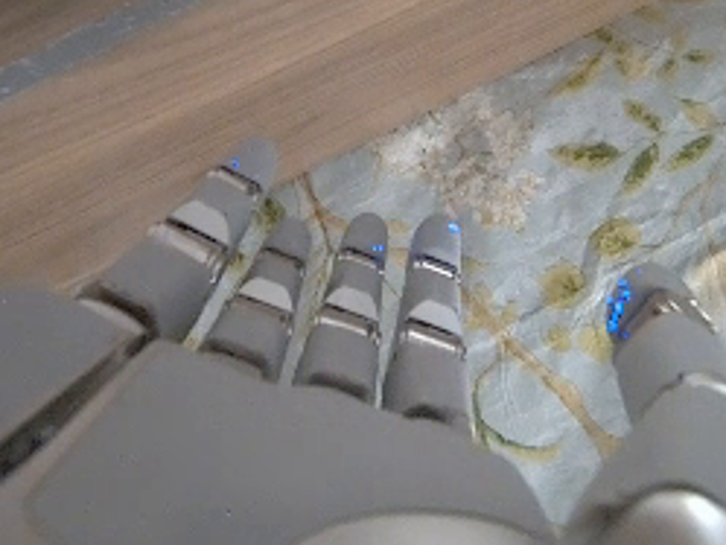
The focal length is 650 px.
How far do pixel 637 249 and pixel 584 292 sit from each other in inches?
1.85

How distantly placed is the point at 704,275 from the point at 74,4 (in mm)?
409

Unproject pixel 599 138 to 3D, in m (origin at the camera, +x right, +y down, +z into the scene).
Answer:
(0.179, -0.094, 0.477)

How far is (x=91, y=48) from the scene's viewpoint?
274 mm

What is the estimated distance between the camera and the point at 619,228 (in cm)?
46.1

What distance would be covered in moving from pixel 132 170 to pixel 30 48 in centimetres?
13.4

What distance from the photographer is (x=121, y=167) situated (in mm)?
381

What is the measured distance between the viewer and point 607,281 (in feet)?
1.500

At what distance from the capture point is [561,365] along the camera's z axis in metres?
0.458

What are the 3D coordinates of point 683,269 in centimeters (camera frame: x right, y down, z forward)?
(22.5, -0.3, 44.5)

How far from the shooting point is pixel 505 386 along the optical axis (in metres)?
0.465

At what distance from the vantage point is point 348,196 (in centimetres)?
51.6

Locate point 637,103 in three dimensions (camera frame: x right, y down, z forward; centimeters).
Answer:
(20.8, -11.9, 47.6)

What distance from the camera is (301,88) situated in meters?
0.386

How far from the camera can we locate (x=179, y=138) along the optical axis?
0.378m
